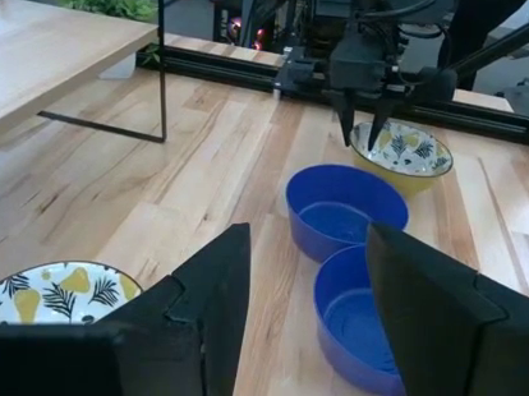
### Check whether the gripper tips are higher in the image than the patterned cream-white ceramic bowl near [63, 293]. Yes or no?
yes

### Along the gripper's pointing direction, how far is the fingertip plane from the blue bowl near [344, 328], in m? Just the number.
0.178

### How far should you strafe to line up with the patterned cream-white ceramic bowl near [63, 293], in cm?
left: 16.1

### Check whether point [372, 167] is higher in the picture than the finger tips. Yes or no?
yes

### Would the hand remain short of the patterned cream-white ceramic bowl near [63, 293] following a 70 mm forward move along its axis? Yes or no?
yes

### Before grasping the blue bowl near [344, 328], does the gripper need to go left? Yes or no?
no

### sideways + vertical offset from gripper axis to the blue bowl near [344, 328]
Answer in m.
right: 0.046 and down: 0.182

